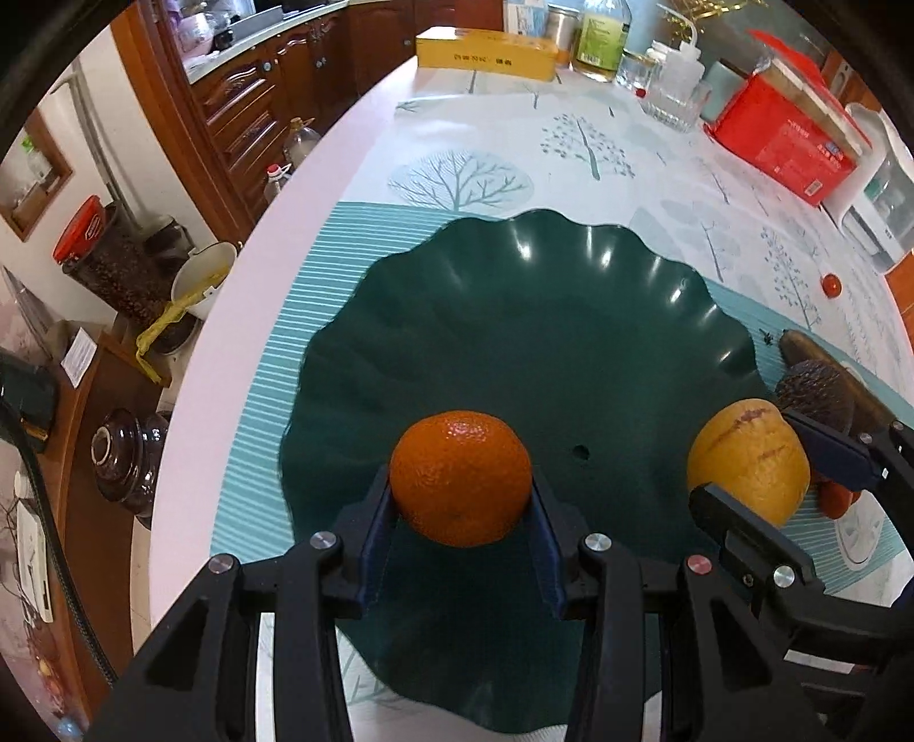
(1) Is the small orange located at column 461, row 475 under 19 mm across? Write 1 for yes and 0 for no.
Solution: 0
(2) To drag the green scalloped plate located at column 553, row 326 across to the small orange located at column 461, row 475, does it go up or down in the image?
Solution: Down
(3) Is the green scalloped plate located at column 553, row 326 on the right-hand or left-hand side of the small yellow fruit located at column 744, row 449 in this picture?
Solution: Left
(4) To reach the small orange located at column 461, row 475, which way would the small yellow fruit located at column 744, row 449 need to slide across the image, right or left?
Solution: Left
